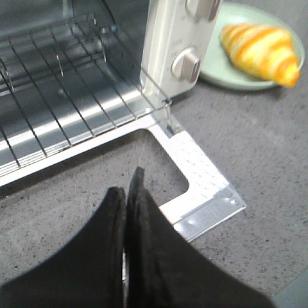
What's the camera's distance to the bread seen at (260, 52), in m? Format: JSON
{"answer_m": 0.414}
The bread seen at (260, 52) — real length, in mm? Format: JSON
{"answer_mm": 99}
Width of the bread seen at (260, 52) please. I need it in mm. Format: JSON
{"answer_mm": 70}
